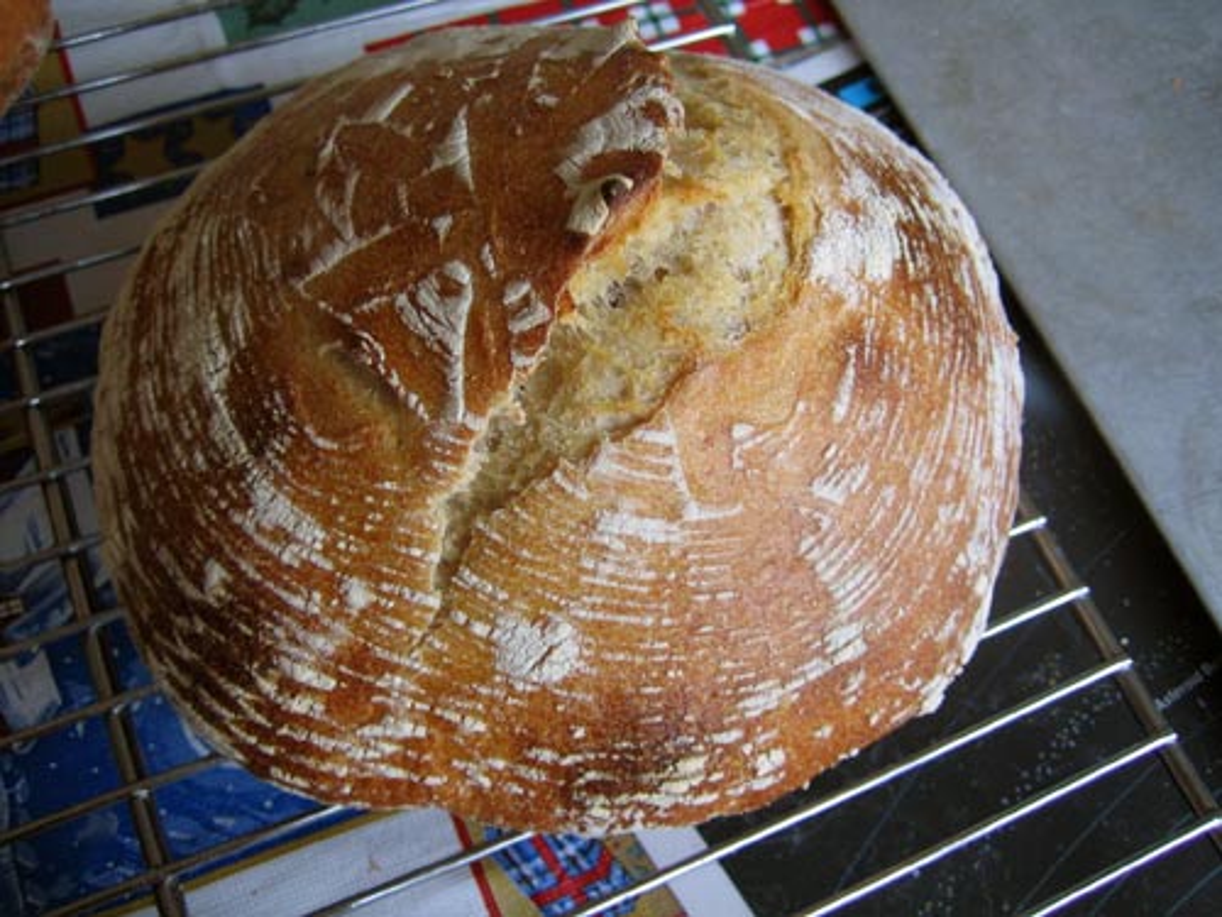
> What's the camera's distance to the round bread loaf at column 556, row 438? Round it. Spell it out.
Seventeen inches.
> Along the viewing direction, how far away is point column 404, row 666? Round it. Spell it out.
Seventeen inches.
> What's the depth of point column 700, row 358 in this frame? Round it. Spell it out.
Seventeen inches.
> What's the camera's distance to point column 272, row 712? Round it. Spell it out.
Seventeen inches.
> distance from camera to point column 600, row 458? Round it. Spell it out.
Sixteen inches.
